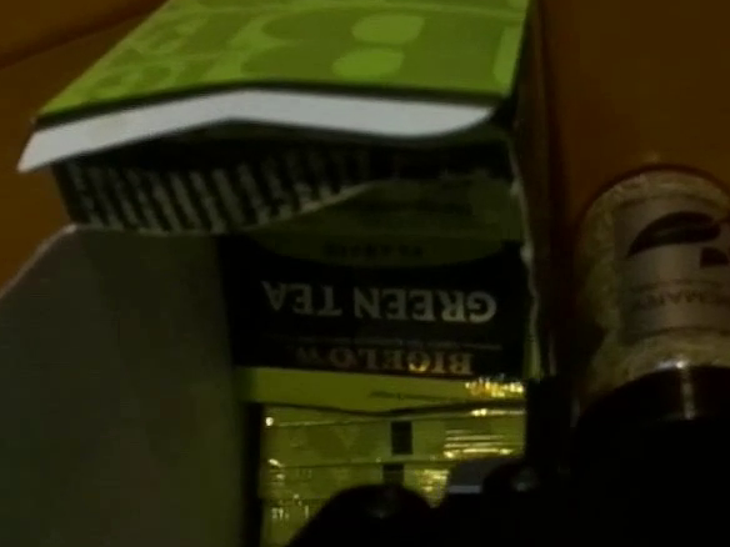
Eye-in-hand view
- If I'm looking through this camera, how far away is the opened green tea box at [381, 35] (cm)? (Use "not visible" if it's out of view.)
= 14.0
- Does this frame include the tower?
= No
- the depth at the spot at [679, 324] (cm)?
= 15.9
